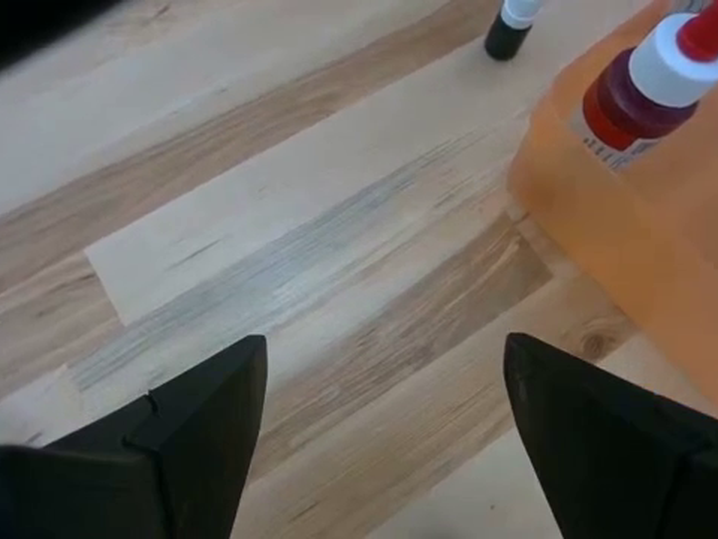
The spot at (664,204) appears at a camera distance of 26 centimeters.
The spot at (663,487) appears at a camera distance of 6 centimeters.
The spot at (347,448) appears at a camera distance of 21 centimeters.
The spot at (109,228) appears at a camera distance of 23 centimeters.
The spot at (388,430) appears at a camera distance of 21 centimeters.
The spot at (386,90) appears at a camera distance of 26 centimeters.
